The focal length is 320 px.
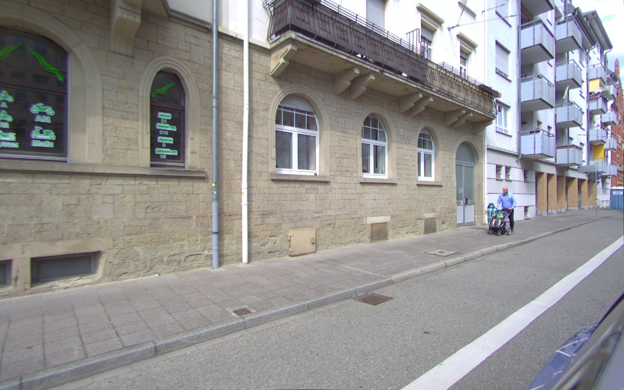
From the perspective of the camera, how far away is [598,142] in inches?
1258

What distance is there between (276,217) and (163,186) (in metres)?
2.47

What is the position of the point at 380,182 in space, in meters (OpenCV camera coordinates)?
(2.18, -0.25, 9.68)

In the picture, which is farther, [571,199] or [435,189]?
[571,199]

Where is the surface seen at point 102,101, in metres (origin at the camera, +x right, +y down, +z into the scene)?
(-3.27, -1.38, 5.14)

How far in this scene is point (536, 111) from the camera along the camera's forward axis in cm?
1952

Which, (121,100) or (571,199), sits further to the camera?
(571,199)

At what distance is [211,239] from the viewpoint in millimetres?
6228

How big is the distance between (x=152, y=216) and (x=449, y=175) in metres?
10.8

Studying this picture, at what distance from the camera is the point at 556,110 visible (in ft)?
73.8

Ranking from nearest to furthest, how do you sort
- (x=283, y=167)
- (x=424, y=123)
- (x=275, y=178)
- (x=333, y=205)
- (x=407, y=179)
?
(x=275, y=178) → (x=283, y=167) → (x=333, y=205) → (x=407, y=179) → (x=424, y=123)

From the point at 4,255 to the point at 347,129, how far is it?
7266 mm

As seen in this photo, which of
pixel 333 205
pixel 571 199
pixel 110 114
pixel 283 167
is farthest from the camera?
pixel 571 199

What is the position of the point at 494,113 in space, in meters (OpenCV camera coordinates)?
(8.94, -3.56, 15.43)

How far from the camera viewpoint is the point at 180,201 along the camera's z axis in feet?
19.4

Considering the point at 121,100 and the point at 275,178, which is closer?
the point at 121,100

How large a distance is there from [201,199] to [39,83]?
9.68 feet

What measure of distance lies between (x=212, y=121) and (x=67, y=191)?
2.62m

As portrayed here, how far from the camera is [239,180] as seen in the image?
669 centimetres

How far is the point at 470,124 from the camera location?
44.7 feet

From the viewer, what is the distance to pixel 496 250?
29.1 ft

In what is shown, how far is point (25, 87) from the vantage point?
4.80 m

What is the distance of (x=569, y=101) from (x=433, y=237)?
23.1 meters
